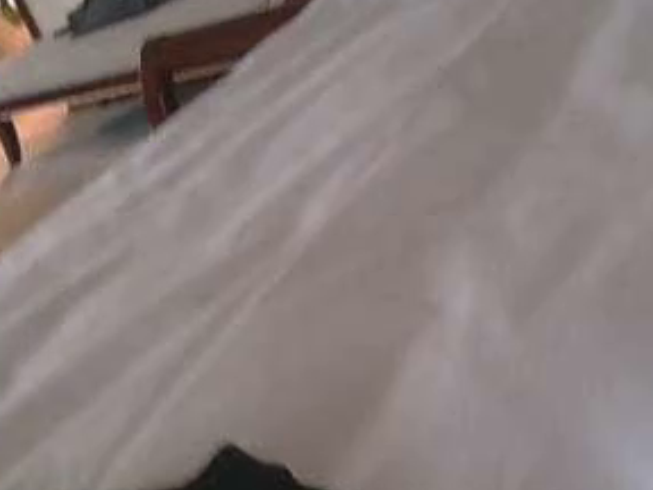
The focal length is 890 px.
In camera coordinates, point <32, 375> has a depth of 51 cm.
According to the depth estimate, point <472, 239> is 47 cm from the camera.
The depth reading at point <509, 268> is 43 cm.
